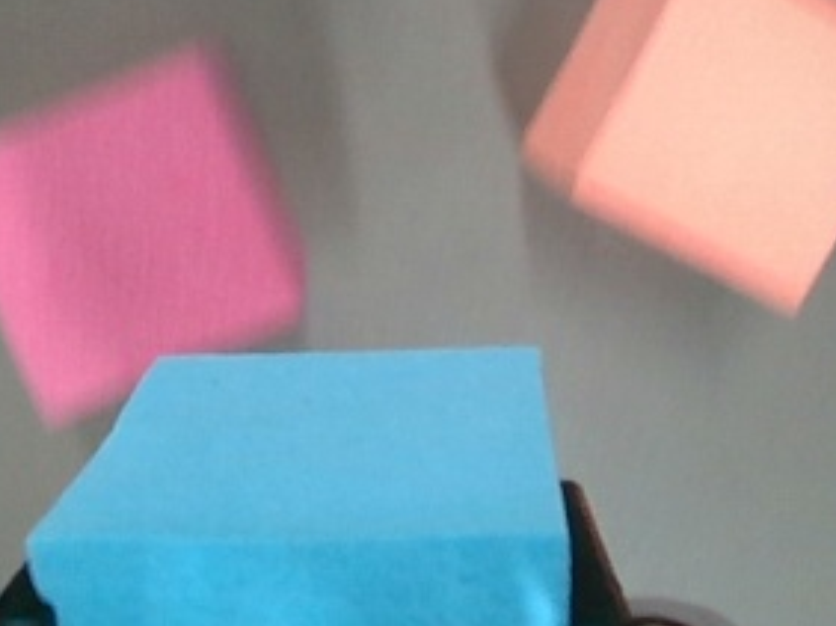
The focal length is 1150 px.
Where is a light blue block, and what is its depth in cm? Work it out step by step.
Pixel: (306, 562)
Endpoints: (56, 607), (568, 592)
Size in pixels = sqrt((568 - 56)^2 + (607 - 592)^2) = 512 px
Real size: about 5.3 cm
Depth = focal length * real size / size in pixels = 1150 * 5.3 / 512 = 11.9 cm
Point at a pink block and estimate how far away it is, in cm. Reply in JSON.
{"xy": [727, 102], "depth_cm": 24.7}
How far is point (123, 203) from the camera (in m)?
0.24
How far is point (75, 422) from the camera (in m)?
0.30
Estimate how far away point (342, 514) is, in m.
0.12
